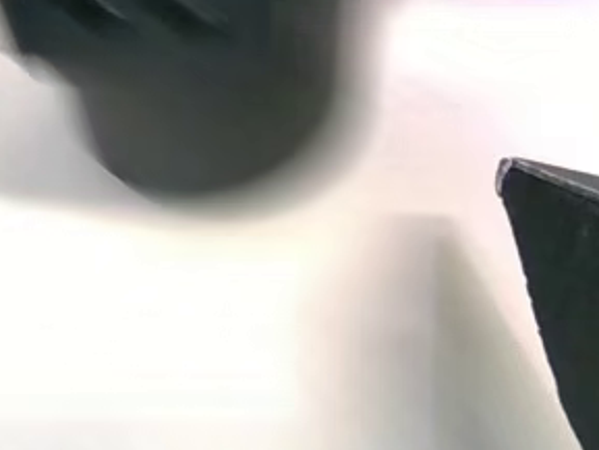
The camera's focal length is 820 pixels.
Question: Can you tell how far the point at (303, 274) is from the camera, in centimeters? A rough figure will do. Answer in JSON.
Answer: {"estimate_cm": 11}

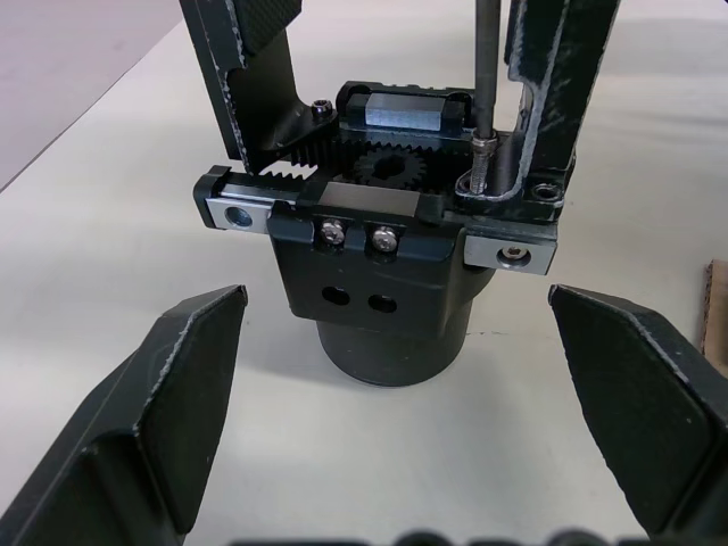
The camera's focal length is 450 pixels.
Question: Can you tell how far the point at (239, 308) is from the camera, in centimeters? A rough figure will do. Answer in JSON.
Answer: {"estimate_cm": 10}

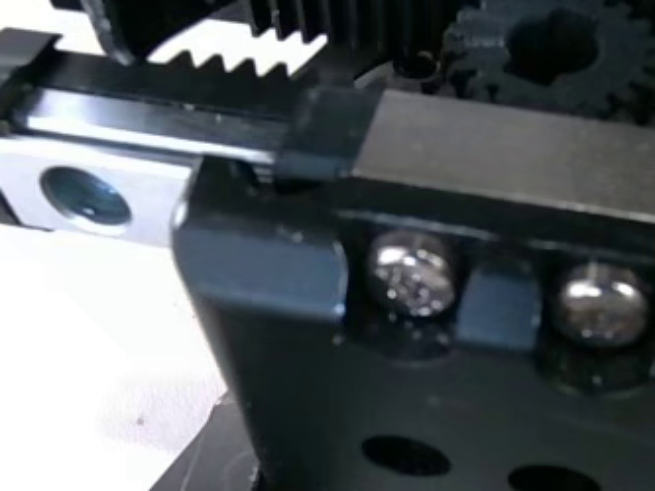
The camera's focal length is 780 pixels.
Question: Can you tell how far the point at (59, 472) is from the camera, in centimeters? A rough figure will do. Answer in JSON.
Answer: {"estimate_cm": 10}

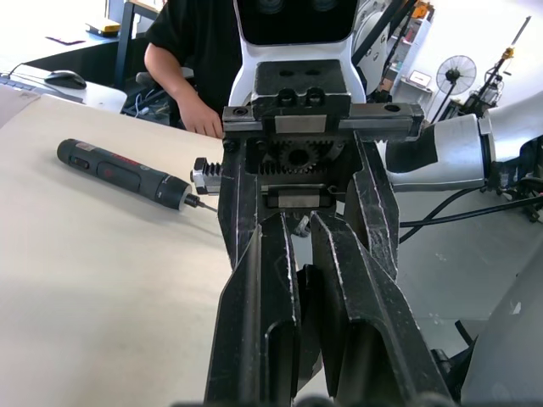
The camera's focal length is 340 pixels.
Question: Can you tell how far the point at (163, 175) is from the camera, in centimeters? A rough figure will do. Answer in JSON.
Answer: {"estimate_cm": 40}

